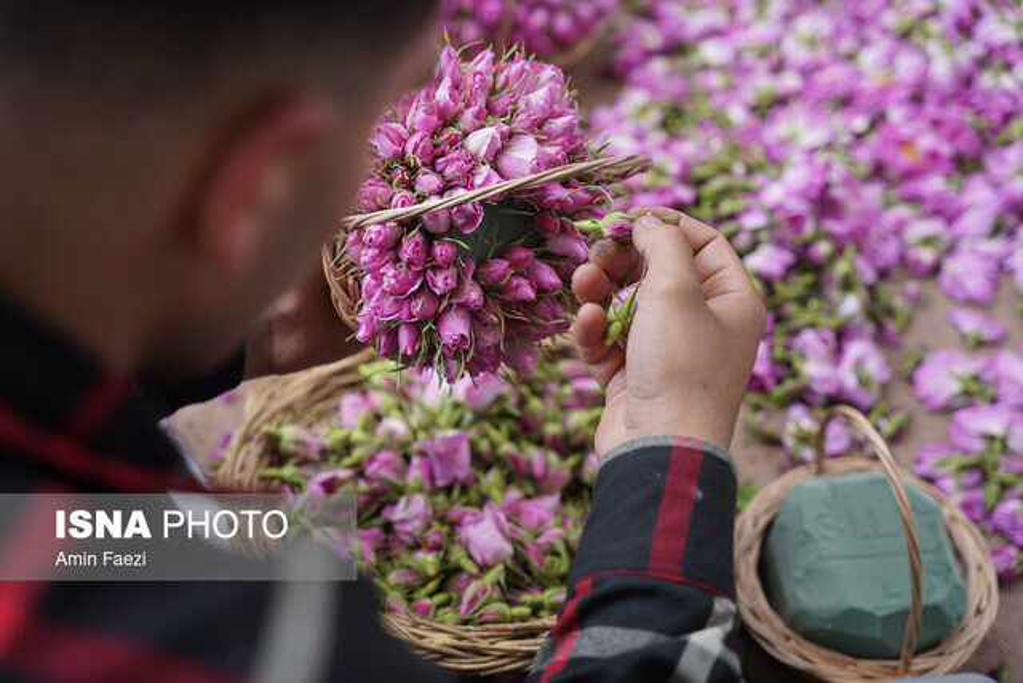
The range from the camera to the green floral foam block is 0.802 meters.
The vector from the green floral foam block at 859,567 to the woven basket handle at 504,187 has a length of 0.404 meters.
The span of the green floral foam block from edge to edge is 0.148 meters.
